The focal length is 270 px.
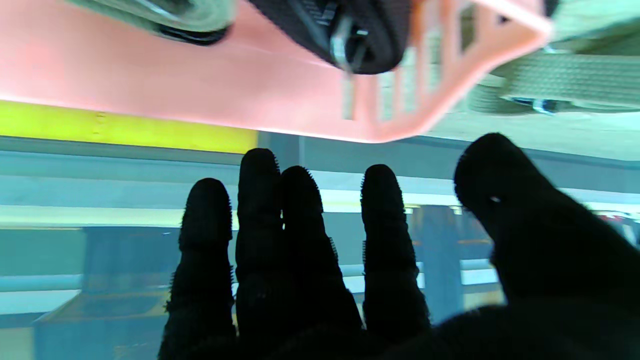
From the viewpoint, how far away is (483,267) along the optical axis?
52.8cm

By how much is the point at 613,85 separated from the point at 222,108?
260 mm

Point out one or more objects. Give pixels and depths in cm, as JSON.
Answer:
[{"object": "box wall", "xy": [430, 75], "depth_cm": 15.7}]

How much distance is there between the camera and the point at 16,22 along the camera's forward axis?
0.417ft

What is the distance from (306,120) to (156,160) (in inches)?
11.96

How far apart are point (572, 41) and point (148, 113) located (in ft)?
0.959

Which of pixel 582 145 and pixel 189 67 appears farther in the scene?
pixel 582 145

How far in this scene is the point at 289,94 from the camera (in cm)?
18.3

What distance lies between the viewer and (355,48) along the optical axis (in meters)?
0.145

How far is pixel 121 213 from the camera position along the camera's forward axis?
0.365 meters

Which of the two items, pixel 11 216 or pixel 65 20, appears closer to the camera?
pixel 65 20

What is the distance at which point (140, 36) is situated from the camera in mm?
150

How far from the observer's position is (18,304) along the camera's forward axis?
1.050 ft

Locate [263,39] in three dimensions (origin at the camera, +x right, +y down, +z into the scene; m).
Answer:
(-0.036, -0.089, 0.172)

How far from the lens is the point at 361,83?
7.94 inches

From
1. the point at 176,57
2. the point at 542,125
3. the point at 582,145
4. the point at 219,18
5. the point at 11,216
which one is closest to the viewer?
the point at 219,18

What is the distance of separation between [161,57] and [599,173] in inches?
39.93

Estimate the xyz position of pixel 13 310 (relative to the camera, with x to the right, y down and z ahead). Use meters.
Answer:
(-0.367, 0.156, 0.318)
